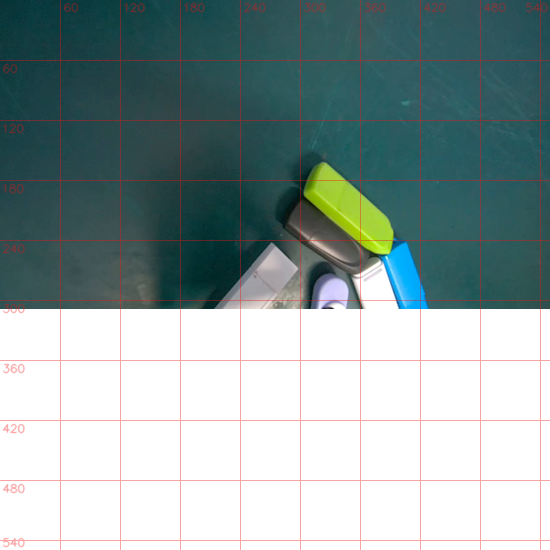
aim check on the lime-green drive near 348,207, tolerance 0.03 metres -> no
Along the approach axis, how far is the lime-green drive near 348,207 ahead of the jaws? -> roughly 0.024 metres
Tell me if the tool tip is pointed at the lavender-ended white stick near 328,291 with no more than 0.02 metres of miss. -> no
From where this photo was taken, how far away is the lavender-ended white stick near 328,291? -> roughly 0.112 metres
